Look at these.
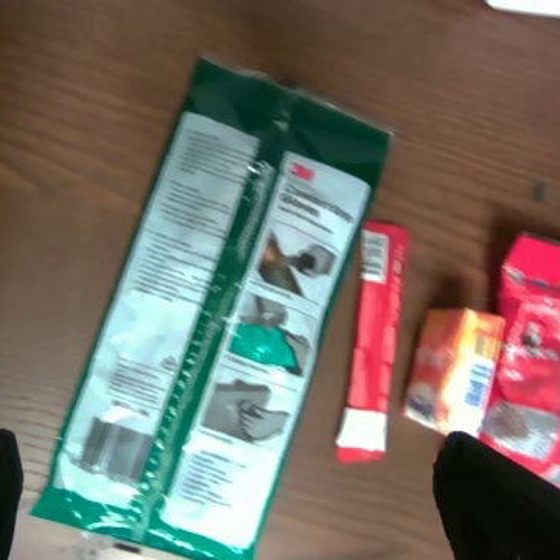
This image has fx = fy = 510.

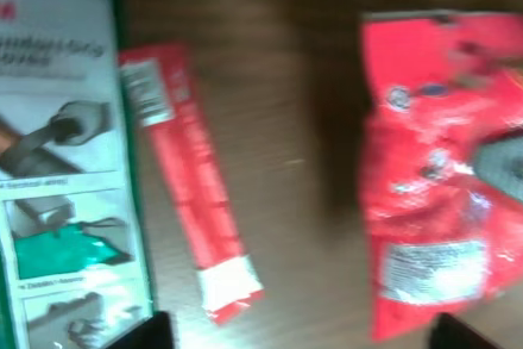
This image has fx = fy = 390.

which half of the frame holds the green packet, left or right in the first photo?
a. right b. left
b
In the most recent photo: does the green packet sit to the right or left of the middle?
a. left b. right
a
